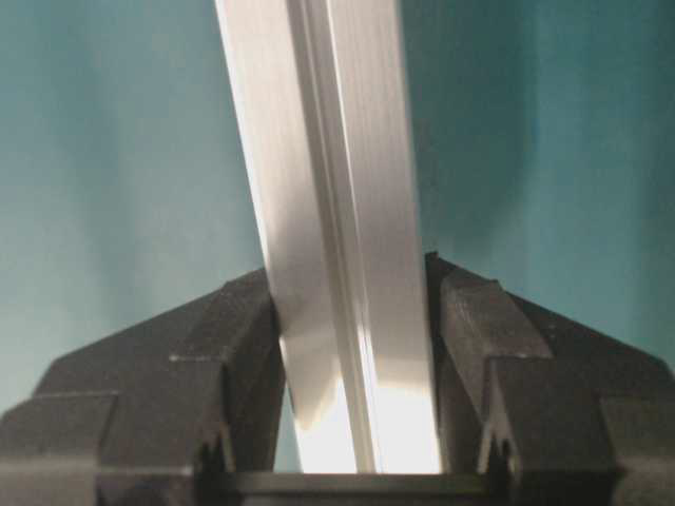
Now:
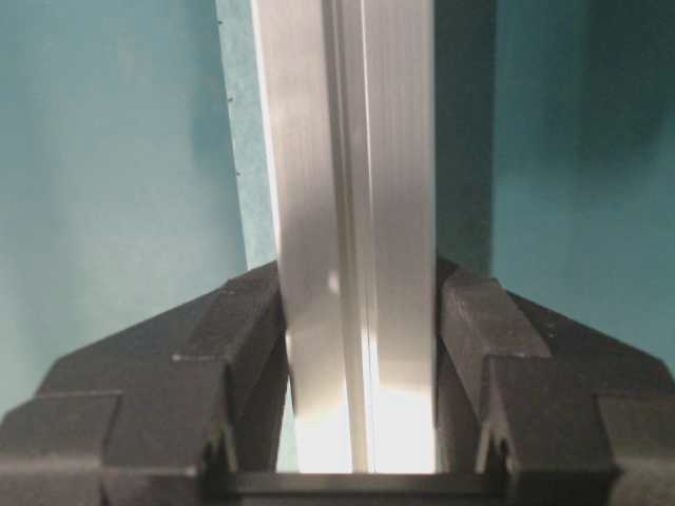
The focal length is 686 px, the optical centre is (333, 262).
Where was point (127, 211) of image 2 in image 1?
[169, 164]
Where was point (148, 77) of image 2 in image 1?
[180, 64]
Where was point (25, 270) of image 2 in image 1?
[96, 214]
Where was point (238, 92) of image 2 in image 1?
hidden
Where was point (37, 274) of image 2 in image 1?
[105, 216]
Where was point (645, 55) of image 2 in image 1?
[533, 25]
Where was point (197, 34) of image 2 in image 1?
[213, 31]
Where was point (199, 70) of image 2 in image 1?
[216, 57]
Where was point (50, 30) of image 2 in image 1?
[110, 35]
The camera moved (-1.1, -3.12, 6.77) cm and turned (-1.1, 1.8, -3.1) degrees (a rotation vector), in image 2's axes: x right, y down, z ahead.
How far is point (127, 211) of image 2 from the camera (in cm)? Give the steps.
Match in image 1: (169, 164)
Lens distortion: small
Without the rotation = (169, 164) rotated by (1.1, -1.8, 3.1) degrees = (151, 140)
Shift in y = 140 - 211 = -71 px
Pixels from centre = 140 - 262 = -122 px
Depth = (focal length · move down - pixels from centre · move ahead) / shift = (686 · (-3.12) - (-122) · 6.77) / (-71) = (-2140.32 - (-825.94)) / (-71) = -1314.38 / (-71) = 18.5 cm
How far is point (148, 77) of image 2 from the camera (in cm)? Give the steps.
Match in image 1: (180, 64)
Lens distortion: small
Without the rotation = (180, 64) rotated by (1.1, -1.8, 3.1) degrees = (168, 39)
Shift in y = 39 - 77 = -38 px
Pixels from centre = 39 - 262 = -223 px
Depth = (focal length · move down - pixels from centre · move ahead) / shift = (686 · (-3.12) - (-223) · 6.77) / (-38) = (-2140.32 - (-1509.71)) / (-38) = -630.61 / (-38) = 16.6 cm
